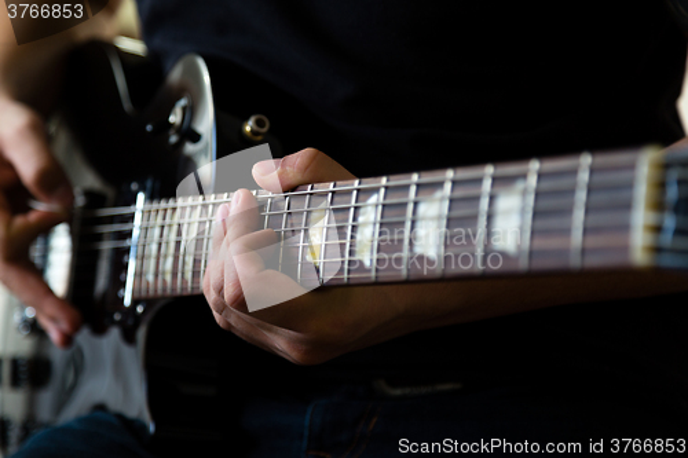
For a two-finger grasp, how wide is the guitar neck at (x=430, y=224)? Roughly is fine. 5 centimeters
